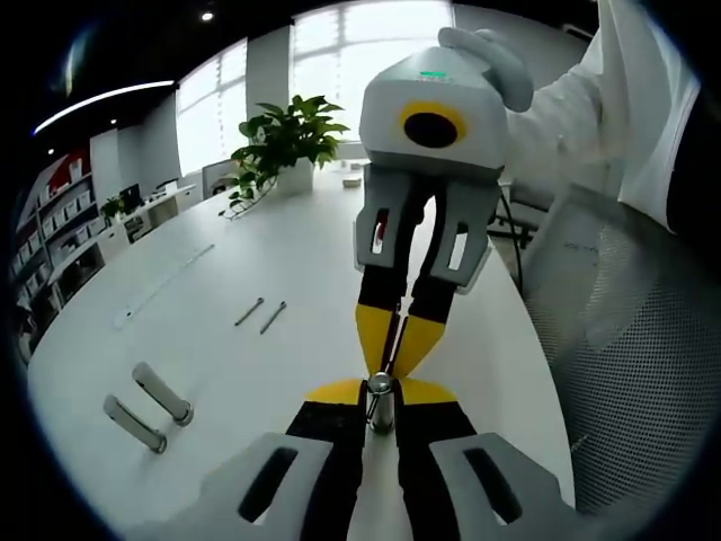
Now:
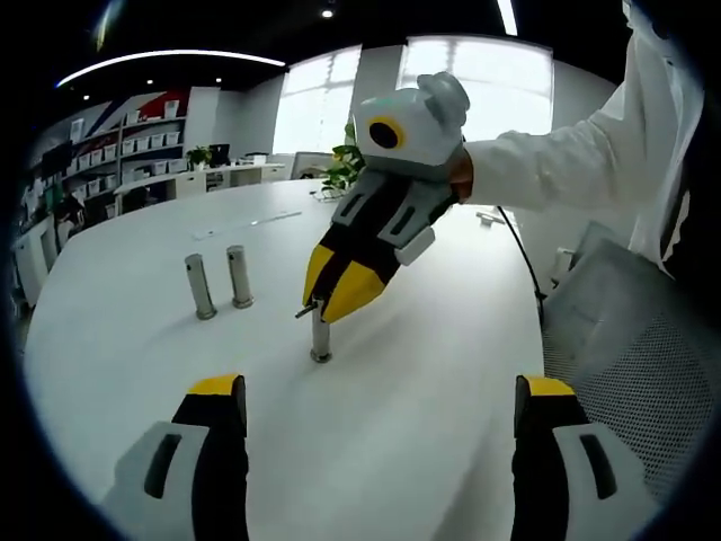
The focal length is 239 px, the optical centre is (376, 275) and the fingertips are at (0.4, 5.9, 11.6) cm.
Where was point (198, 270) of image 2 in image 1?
[121, 414]
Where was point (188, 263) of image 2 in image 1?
[108, 411]
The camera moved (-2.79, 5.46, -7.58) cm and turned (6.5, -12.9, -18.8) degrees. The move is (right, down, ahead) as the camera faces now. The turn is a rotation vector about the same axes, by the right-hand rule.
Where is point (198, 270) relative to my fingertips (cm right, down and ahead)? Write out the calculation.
In image 1: (121, 414)
Lens distortion: too large to triangulate
Estimated depth: about 18.4 cm
Right of the camera: about -17.2 cm
Down from the camera: about -0.5 cm
From the fingertips = (right, down, depth) - fingertips = (-17.2, -0.5, 18.4) - (0.4, 5.9, 11.6) = (-17.6, -6.4, 6.8) cm
Would closing now pinch that exact spot? no
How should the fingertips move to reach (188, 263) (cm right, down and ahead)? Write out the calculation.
In image 1: (108, 411)
Lens distortion: too large to triangulate
Estimated depth: about 17.4 cm
Right of the camera: about -17.7 cm
Down from the camera: about -1.1 cm
From the fingertips = (right, down, depth) - fingertips = (-17.7, -1.1, 17.4) - (0.4, 5.9, 11.6) = (-18.1, -7.0, 5.8) cm
Would closing now pinch that exact spot? no
